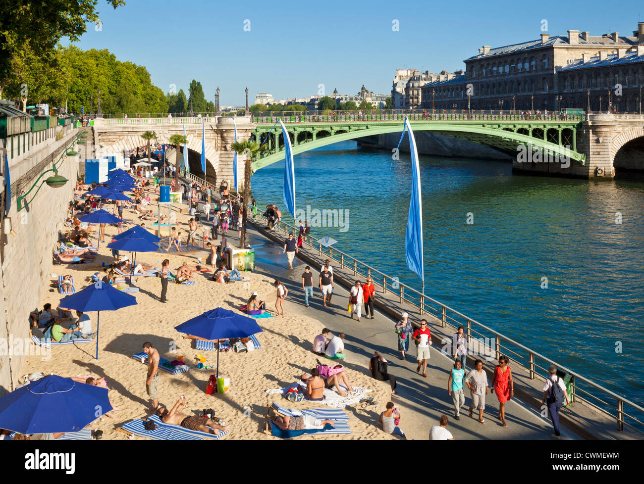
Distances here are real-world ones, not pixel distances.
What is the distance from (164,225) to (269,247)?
22.5 ft

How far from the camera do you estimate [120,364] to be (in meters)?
15.0

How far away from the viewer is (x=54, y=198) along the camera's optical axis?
25.7 metres

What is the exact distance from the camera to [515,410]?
12.8 metres

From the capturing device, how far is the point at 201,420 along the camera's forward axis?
1169 cm

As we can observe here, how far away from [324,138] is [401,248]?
1904 centimetres

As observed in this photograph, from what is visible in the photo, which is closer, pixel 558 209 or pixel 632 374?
pixel 632 374

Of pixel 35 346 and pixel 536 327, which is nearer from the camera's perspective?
pixel 35 346

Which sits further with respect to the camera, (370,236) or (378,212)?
(378,212)

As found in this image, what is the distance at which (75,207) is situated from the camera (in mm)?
35438

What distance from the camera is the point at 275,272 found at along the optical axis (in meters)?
24.5

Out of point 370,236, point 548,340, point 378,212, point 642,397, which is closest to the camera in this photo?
point 642,397

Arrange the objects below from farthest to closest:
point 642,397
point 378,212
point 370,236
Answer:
1. point 378,212
2. point 370,236
3. point 642,397

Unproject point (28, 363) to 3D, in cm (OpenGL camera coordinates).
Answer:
(-644, -266, -1470)

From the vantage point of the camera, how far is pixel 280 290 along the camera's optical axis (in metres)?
18.8

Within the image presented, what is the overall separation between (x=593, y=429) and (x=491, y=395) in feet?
7.20

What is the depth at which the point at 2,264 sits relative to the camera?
1243 centimetres

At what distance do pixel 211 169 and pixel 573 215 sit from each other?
1123 inches

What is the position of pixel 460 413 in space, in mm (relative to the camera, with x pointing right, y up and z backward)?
(2633, -3264, -12719)

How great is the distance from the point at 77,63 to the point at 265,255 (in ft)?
196

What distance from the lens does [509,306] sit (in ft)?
85.0

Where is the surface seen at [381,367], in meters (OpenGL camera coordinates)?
(1.23, -2.62, -13.93)

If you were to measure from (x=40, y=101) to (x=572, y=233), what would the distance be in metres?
48.6
